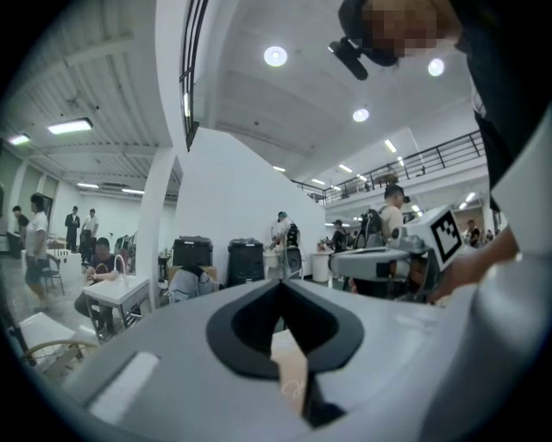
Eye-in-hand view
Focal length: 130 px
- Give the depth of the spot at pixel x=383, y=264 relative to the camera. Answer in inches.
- 4.6 in
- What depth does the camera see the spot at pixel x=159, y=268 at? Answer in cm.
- 209.4 cm
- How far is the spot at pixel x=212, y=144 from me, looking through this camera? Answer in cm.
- 271.7 cm
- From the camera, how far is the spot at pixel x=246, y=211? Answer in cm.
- 290.1 cm
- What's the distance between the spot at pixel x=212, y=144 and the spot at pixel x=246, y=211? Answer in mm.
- 1836 mm
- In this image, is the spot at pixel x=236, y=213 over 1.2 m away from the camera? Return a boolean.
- true
